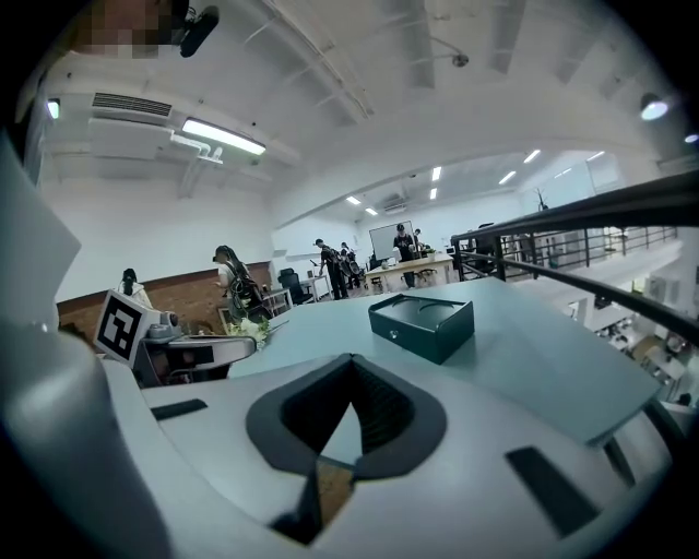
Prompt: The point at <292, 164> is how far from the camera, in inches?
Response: About 112.3 inches from the camera.

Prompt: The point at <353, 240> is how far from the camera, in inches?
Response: About 247.3 inches from the camera.

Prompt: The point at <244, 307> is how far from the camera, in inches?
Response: About 62.6 inches from the camera.

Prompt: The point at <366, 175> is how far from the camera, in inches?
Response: About 96.9 inches from the camera.

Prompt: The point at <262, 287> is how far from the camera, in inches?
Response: About 131.4 inches from the camera.

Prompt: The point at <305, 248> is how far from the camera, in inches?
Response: About 180.0 inches from the camera.

